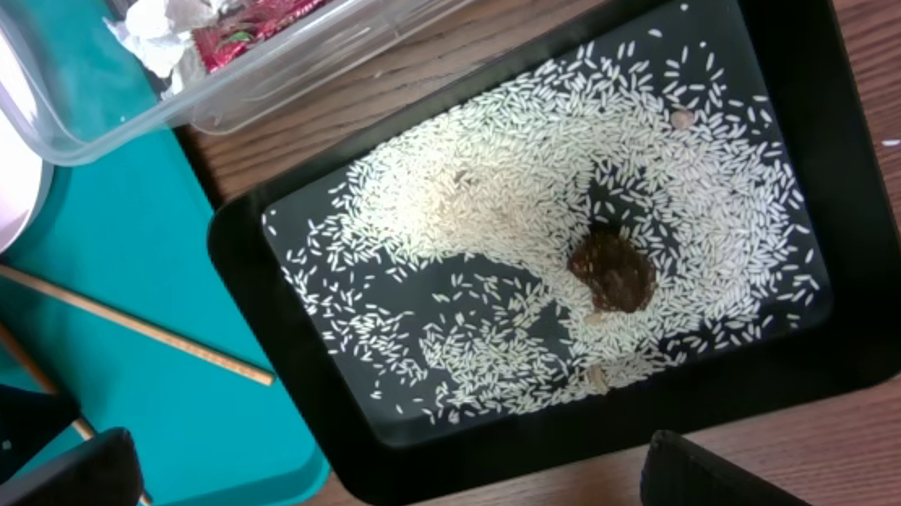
left/right shift for the black tray near [841, 355]: right: 210 millimetres
end effector to the black tray near [841, 355] axial: 133 millimetres
